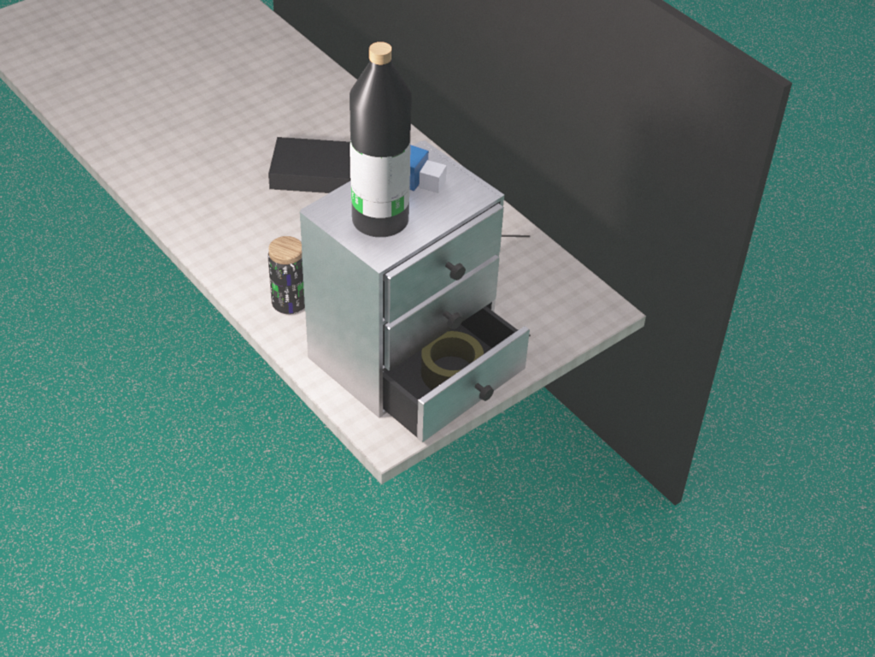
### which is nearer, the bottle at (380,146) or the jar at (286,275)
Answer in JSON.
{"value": "bottle"}

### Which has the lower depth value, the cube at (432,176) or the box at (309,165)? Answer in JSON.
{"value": "cube"}

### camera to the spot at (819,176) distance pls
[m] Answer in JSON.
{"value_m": 3.90}

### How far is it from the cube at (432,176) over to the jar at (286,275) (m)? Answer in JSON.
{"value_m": 0.36}

